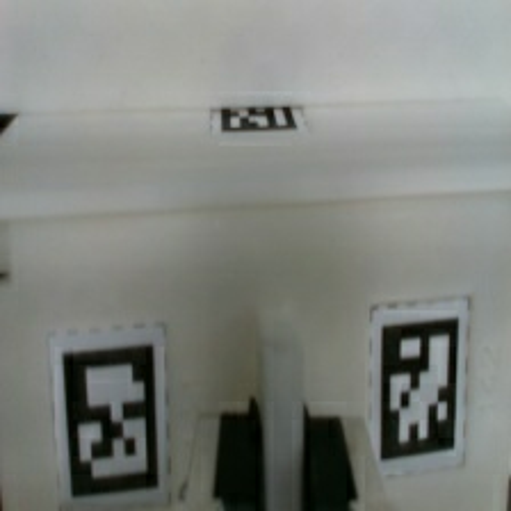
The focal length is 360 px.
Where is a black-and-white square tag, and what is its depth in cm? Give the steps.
Position in the image: (108, 386)
Opposite edges: (56, 418), (165, 414)
Apparent size = √((165 − 56)² + (418 − 414)²) = 109 px
Real size ≈ 2.6 cm
Distance from the camera = focal length × real size ÷ apparent size = 360 × 2.6 ÷ 109 = 8.6 cm
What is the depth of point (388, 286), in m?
0.092
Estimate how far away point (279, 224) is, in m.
0.083
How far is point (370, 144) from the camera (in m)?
0.089
